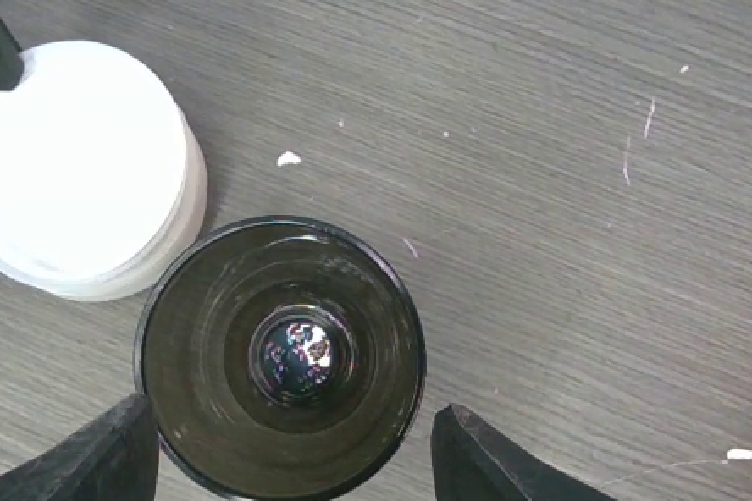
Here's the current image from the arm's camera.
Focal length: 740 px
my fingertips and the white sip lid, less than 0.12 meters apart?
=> No.
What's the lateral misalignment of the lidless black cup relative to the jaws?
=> 0.006 meters to the left.
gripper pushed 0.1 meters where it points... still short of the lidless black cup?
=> No.
